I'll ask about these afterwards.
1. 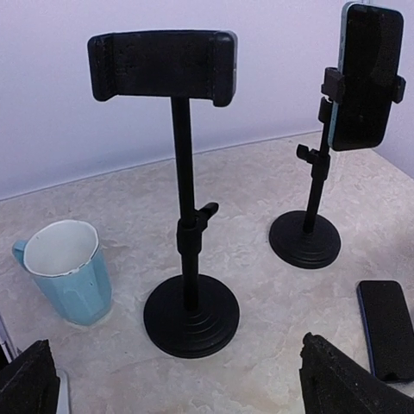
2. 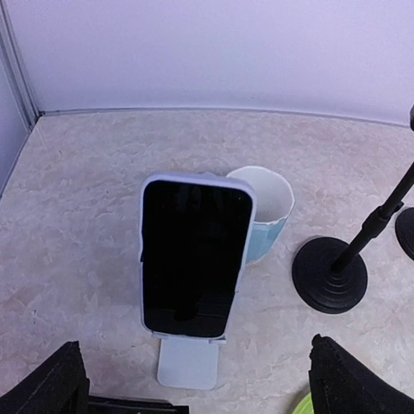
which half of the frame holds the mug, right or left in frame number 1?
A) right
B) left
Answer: B) left
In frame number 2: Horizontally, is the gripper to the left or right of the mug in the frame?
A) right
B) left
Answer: B) left
